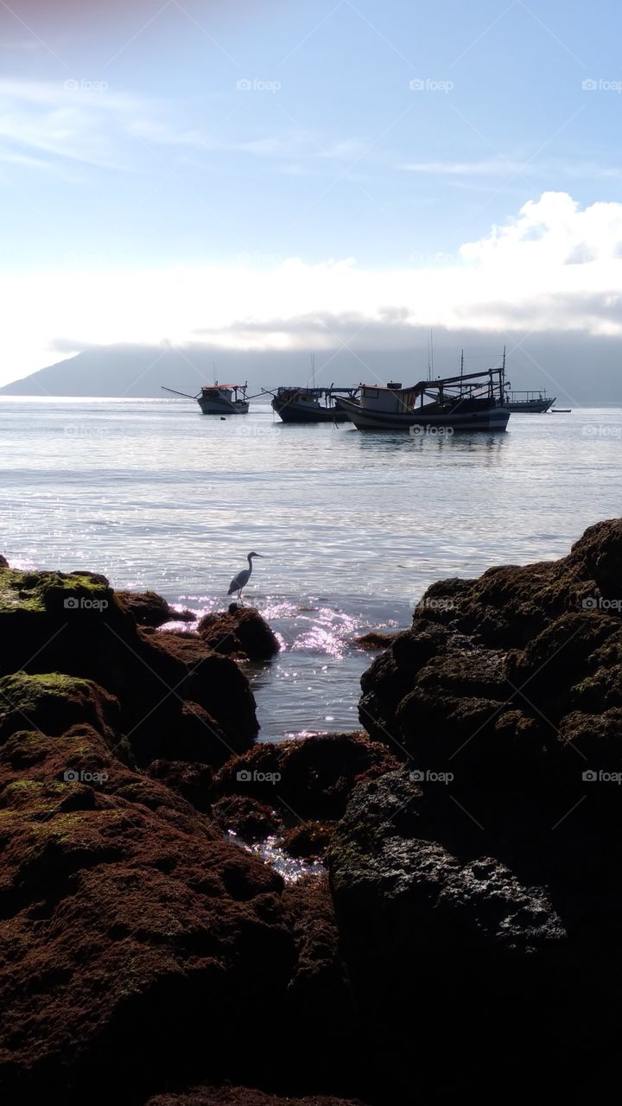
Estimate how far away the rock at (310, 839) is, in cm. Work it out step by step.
Edges: (281, 836), (331, 836)
Actual size: about 35.2 cm
Size in the image = 331 - 281 = 50 px
Focal length: about 940 px
Distance = focal length * actual size / size in the image = 940 * 35.2 / 50 = 661.8 cm
